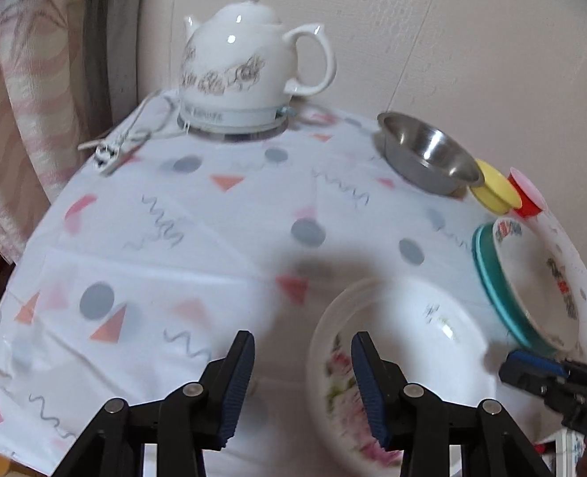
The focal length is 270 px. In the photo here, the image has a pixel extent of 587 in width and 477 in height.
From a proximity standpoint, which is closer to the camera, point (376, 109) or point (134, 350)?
point (134, 350)

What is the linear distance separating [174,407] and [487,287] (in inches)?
11.75

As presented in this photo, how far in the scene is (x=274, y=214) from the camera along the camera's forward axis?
0.245m

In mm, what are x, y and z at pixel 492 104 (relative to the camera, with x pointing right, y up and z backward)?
(393, 285, -392)

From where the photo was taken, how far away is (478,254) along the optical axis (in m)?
0.262

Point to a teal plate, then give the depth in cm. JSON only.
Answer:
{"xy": [499, 293], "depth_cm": 21.9}

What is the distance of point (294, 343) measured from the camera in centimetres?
17.1

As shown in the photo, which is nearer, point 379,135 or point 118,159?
point 118,159

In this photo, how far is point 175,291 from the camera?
0.584 feet

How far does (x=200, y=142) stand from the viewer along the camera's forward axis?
0.988 ft

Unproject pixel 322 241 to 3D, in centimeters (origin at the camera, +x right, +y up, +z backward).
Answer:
(2.5, -0.2, -23.5)

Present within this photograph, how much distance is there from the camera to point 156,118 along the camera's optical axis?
326mm

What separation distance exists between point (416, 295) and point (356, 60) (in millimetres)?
391

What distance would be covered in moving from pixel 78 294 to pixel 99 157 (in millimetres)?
152

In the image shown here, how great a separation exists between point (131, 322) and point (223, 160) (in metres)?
0.194

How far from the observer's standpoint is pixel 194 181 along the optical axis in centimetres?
25.4

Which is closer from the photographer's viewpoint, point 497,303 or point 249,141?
point 497,303

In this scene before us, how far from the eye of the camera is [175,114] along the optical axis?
1.129 ft
